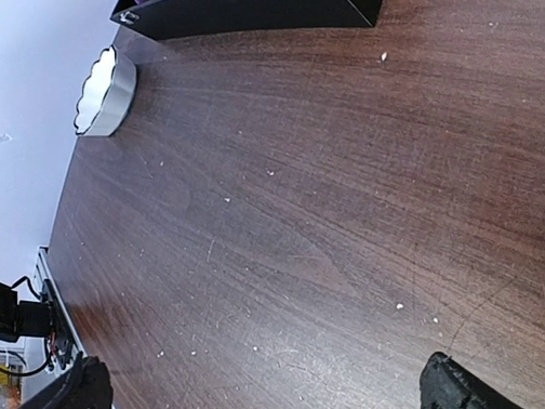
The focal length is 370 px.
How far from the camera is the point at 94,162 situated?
20.72 inches

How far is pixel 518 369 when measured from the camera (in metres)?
0.134

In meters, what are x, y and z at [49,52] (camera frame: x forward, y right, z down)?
(0.577, -0.433, -0.292)

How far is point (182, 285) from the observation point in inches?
12.29

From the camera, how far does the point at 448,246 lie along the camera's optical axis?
6.78 inches

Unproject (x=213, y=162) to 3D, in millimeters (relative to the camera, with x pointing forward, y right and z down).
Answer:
(312, -51, -36)

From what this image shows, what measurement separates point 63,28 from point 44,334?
57.2 cm

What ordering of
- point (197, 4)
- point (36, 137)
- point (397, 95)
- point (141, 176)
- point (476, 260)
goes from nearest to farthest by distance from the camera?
1. point (476, 260)
2. point (397, 95)
3. point (197, 4)
4. point (141, 176)
5. point (36, 137)

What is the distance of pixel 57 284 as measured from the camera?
1.856ft

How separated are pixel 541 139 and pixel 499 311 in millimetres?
86

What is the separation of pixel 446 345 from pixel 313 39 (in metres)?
0.227

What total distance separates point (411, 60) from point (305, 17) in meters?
0.090

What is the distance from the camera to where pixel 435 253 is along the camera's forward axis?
176 mm

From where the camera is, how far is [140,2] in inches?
14.86

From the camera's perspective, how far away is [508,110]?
159 mm

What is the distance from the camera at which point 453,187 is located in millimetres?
175

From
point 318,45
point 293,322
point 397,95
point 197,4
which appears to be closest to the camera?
point 397,95

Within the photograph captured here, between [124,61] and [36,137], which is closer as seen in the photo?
[124,61]

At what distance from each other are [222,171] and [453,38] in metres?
0.204

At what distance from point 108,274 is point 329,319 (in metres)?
0.316

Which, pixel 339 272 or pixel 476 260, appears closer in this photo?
pixel 476 260

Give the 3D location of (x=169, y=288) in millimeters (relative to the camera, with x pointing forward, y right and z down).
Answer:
(324, -95, 78)

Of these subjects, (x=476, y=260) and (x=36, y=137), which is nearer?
(x=476, y=260)
